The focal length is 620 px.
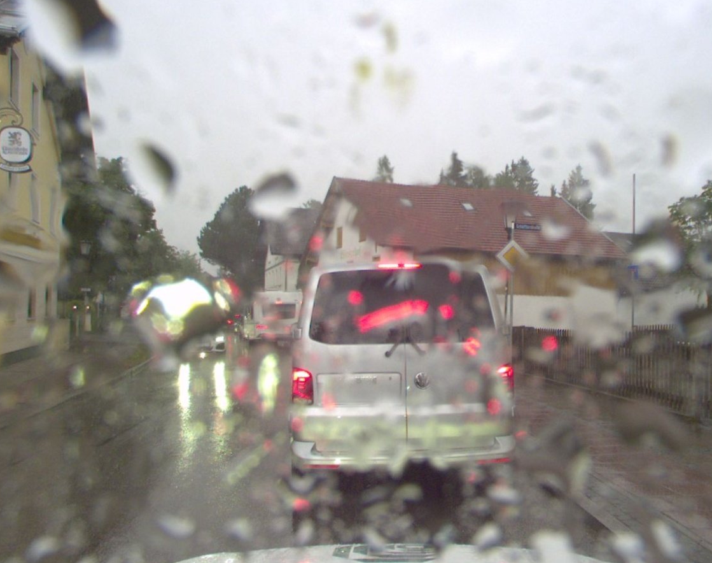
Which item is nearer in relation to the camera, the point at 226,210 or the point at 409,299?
the point at 409,299

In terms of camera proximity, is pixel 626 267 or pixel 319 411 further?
pixel 626 267

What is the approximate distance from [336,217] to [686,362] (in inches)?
1276

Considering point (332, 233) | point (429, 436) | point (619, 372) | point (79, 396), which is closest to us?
point (429, 436)

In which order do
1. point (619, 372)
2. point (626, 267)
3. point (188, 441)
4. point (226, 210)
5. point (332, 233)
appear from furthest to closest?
1. point (226, 210)
2. point (332, 233)
3. point (626, 267)
4. point (619, 372)
5. point (188, 441)

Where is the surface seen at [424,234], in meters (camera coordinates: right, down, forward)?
(3.68, -2.41, 32.45)

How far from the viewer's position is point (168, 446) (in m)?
7.38

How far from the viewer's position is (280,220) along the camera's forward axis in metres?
61.1

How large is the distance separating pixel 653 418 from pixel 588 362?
9.19 feet

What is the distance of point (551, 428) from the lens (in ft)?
23.9

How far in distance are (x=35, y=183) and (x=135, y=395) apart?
1097cm

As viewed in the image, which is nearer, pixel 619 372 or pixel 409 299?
pixel 409 299

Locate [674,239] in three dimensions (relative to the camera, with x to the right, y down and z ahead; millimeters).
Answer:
(13448, -1696, 25612)

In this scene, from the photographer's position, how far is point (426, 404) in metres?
4.75

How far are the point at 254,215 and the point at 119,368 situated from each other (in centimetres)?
6229

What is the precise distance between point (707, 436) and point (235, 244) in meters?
70.7

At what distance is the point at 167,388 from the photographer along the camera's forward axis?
41.8ft

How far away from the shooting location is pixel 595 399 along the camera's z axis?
10.1 meters

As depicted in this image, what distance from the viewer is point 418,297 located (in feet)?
15.9

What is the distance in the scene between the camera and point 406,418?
15.5ft

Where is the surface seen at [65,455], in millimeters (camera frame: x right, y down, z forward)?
(-3256, 1939, 6976)

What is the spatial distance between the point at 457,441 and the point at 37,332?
61.2 ft

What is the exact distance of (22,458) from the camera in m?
6.78
